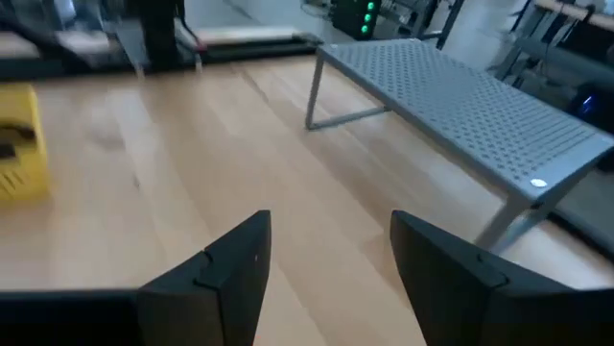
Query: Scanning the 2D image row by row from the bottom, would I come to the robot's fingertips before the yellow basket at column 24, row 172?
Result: Yes
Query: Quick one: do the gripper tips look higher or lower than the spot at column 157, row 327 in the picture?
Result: Higher
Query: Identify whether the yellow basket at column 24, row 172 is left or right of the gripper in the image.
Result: Left
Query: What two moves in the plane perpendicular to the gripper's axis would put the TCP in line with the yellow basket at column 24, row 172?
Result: Left 293 millimeters and down 55 millimeters
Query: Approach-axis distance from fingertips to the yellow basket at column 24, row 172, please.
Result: ~193 millimeters
